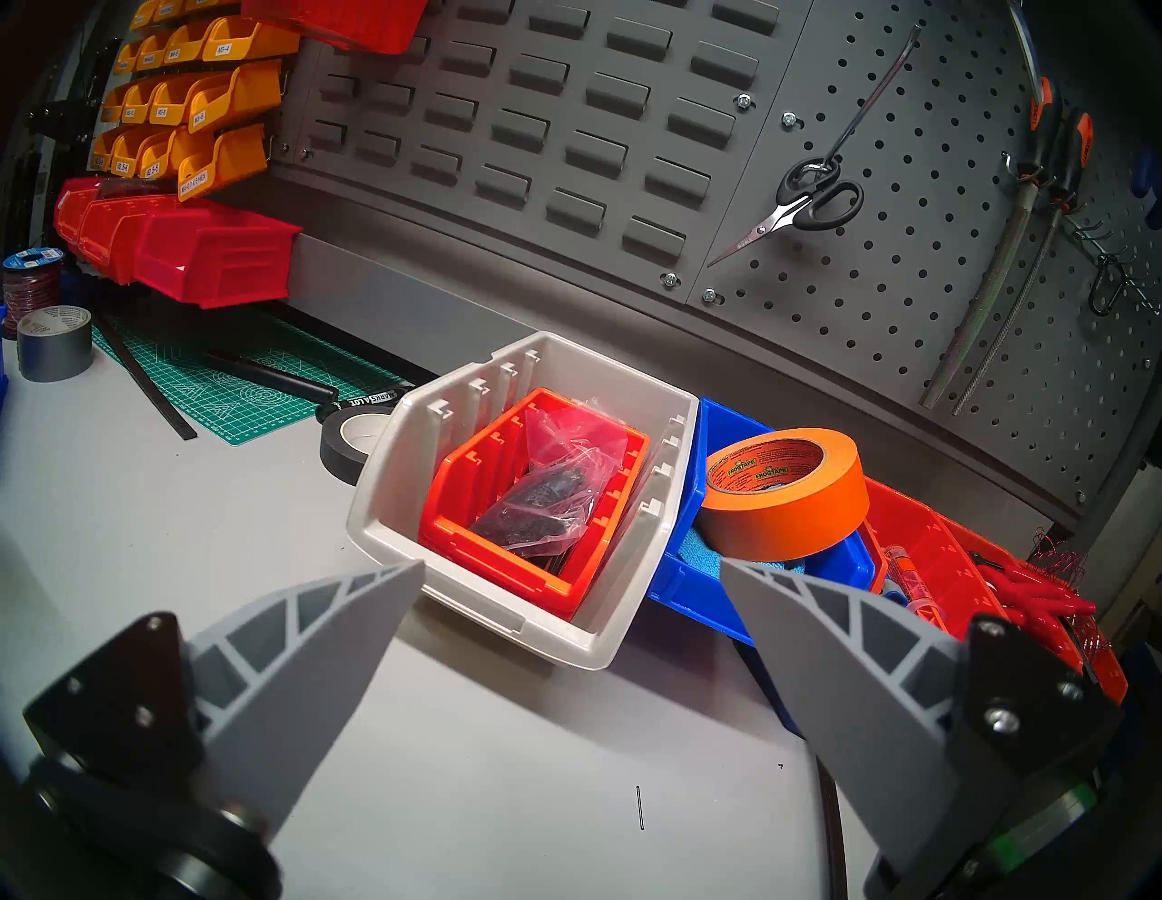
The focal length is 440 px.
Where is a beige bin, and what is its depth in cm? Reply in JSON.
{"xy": [501, 604], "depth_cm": 20.9}
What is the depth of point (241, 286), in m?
0.392
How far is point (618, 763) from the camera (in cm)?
24.0
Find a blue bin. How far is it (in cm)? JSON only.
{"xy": [691, 585], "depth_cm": 22.7}
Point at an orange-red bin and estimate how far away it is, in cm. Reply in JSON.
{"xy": [501, 566], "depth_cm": 24.8}
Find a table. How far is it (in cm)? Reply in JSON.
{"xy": [440, 754], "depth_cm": 21.2}
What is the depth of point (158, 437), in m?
0.320
